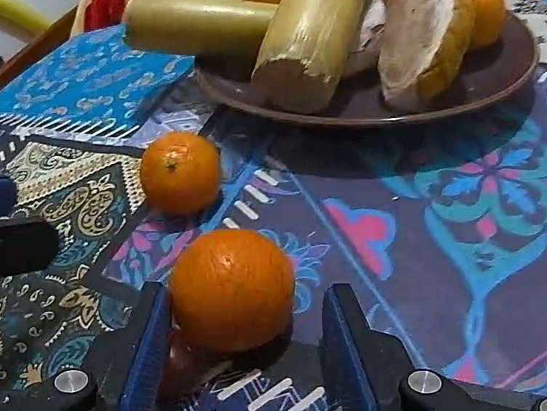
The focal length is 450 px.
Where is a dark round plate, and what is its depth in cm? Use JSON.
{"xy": [496, 71], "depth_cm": 19.8}
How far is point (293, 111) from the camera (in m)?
0.195
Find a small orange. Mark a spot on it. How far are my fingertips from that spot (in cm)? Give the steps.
Where the fingertips would meet: at (246, 313), depth ≈ 12.9 cm
Small orange: at (229, 285), depth ≈ 11.3 cm
Ahead = object depth - fingertip depth = 11.3 - 12.9 = -1.6 cm
Right of the fingertips ≈ -0.4 cm
Down from the fingertips ≈ -1.2 cm
Total distance = √(ahead² + right² + down²) = √((-1.6)² + (-0.4)² + (-1.2)²) = 2.0 cm
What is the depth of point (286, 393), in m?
0.119
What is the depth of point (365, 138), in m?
0.196
